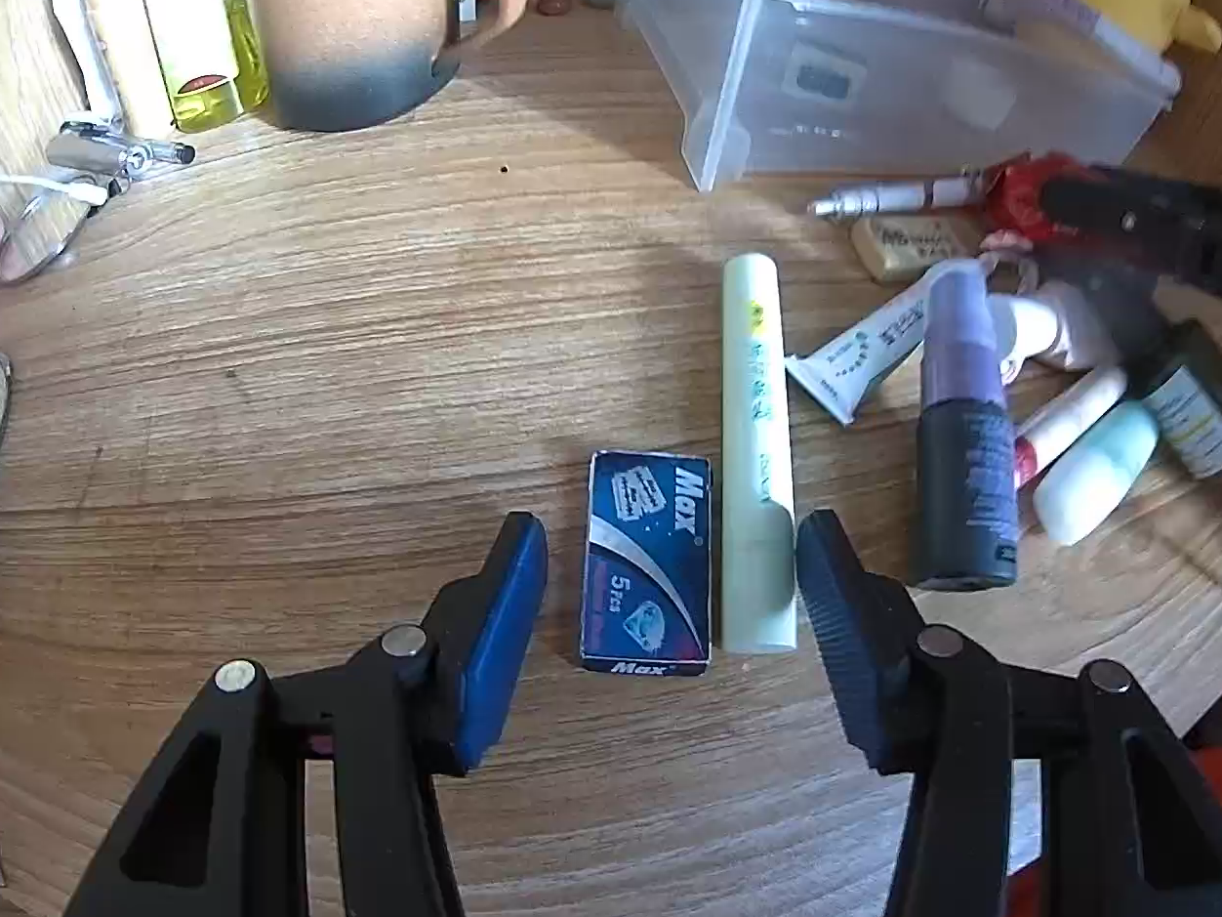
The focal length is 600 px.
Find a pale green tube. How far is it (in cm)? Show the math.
Position in the image: (756, 457)
Edge pixels: (721, 454), (791, 454)
Span in pixels = 791 - 721 = 70 px
Physical span: about 1.6 cm
Distance = focal length * physical span / span in pixels = 600 * 1.6 / 70 = 13.7 cm
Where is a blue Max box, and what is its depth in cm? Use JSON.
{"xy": [645, 561], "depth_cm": 12.0}
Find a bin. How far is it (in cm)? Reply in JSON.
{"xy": [870, 66], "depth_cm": 17.4}
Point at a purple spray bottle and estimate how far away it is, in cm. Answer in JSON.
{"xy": [961, 428], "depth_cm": 13.0}
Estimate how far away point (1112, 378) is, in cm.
16.9
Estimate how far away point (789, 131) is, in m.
0.195
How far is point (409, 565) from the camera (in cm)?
12.1
